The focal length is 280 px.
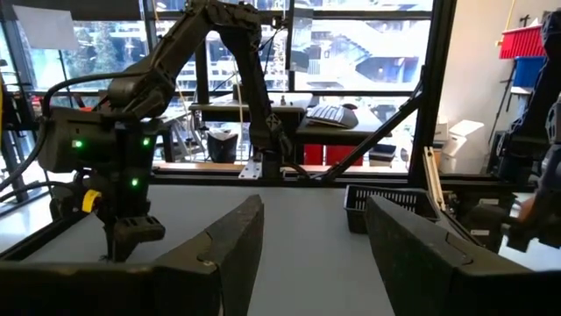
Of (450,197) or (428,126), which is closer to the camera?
(428,126)

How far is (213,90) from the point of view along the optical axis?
3.926 ft

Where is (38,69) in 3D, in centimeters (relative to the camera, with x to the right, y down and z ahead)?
(-255.6, -94.9, 293.0)

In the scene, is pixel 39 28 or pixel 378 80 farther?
pixel 378 80

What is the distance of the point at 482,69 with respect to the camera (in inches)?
115.00

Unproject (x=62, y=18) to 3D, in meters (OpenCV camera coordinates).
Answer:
(-1.934, -1.245, 2.464)

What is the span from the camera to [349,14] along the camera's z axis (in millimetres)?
3038

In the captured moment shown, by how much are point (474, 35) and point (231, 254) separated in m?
3.622

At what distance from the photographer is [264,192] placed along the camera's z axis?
67.0 cm

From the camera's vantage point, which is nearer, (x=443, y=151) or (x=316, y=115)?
(x=316, y=115)

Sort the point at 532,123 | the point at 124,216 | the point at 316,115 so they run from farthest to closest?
the point at 316,115 → the point at 532,123 → the point at 124,216

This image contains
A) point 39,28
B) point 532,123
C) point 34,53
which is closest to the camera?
point 532,123

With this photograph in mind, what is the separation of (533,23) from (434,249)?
377.1 cm

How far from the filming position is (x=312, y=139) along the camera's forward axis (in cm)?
106.2

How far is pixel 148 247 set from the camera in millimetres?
463

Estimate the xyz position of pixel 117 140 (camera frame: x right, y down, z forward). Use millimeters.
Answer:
(-210, -25, 357)

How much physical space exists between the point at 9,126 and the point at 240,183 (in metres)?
1.936

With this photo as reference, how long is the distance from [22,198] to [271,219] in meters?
2.796

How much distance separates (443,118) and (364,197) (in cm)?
305.1

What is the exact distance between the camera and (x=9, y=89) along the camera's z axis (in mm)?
1735

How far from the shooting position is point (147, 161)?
1.279 ft

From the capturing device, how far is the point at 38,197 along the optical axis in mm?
2406

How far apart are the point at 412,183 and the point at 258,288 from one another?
492 millimetres
